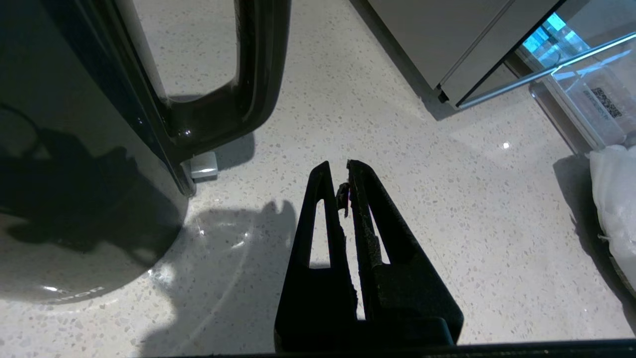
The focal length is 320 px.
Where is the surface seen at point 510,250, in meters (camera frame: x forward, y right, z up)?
(0.286, 0.170, -0.064)

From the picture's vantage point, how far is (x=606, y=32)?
387 mm

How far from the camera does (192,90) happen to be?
0.273 meters

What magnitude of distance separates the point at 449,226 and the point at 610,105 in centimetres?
27.5

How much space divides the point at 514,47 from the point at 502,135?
0.425 feet

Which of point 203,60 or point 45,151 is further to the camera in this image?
point 203,60

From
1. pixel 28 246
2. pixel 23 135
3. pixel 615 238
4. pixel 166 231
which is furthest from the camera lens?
pixel 615 238

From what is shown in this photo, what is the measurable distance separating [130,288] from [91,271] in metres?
0.049

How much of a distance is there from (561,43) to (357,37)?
23.8 cm

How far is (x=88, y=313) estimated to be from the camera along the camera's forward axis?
0.620ft

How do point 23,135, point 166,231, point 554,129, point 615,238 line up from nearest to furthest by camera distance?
point 23,135 → point 166,231 → point 615,238 → point 554,129

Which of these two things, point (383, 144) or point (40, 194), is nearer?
point (40, 194)

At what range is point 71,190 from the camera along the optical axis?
111mm

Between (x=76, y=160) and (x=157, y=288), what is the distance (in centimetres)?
12.5

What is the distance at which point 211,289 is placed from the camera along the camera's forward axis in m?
0.212

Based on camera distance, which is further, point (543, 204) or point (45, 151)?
point (543, 204)

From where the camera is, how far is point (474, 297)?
0.261 m

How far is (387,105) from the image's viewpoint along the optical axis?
1.037ft

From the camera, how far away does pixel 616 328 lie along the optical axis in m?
0.282

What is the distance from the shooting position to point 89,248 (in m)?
0.142

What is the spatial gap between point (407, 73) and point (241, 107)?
24.0 centimetres

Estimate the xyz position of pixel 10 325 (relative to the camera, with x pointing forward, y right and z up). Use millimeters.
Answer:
(178, -175, -82)

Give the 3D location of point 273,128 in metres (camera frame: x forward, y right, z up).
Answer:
(0.270, -0.040, 0.044)
